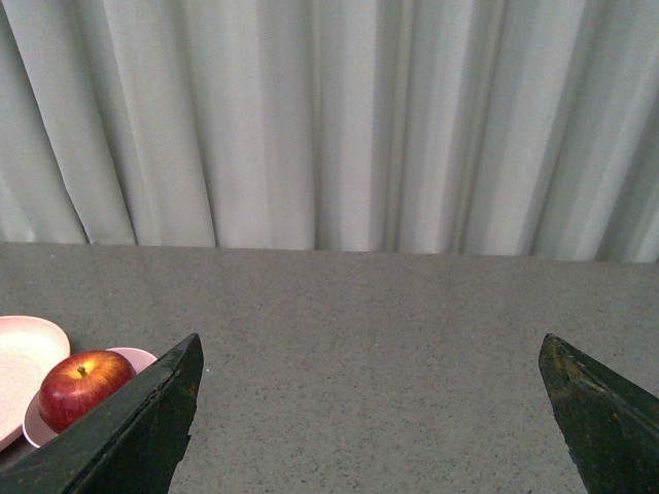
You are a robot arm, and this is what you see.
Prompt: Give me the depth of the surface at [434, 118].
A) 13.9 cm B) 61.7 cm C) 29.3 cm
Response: B

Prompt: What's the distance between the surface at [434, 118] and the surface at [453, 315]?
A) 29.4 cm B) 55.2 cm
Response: A

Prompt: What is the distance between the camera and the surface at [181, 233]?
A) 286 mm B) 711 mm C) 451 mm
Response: B

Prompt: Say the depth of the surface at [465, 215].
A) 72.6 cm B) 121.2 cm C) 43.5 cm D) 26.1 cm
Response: A

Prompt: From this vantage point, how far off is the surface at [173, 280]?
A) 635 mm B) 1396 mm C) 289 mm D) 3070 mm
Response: A

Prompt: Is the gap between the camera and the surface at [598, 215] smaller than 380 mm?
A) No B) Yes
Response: A

